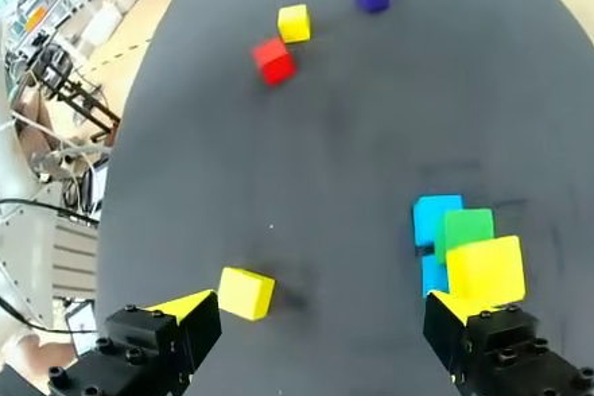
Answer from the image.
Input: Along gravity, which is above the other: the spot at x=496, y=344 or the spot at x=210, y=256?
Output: The spot at x=496, y=344
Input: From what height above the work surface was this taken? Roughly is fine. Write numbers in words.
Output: Twenty-one centimetres
